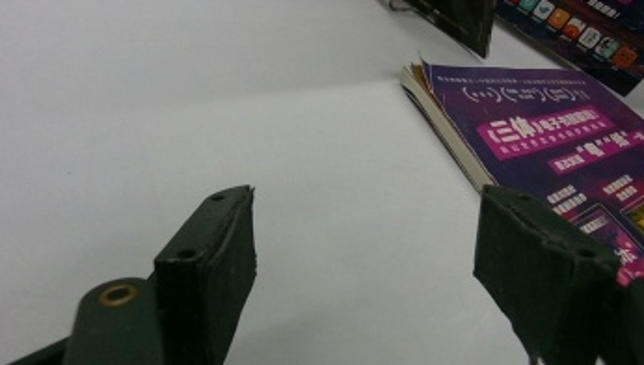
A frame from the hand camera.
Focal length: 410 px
Q1. Give the depth of the spot at pixel (x=255, y=317) relative to the camera. (Unit: centimetres)
A1. 14.0 centimetres.

Q2. Which is more close to camera, the spot at pixel (x=38, y=243) or the spot at pixel (x=561, y=62)?
A2. The spot at pixel (x=38, y=243).

Q3. Along the viewing direction, how far away is the spot at pixel (x=563, y=183)? (Unit: centimetres)
A3. 21.3 centimetres.

Q4. Give me the range from the camera to the spot at pixel (x=0, y=313). (Unit: centimetres)
A4. 12.2 centimetres.

Q5. What's the spatial distance between the spot at pixel (x=38, y=243) and the spot at pixel (x=561, y=62)? (Unit: centimetres)
A5. 39.7 centimetres.

Q6. Quick sanity check: the spot at pixel (x=406, y=278) more than 20 centimetres out from the camera?
A6. No.

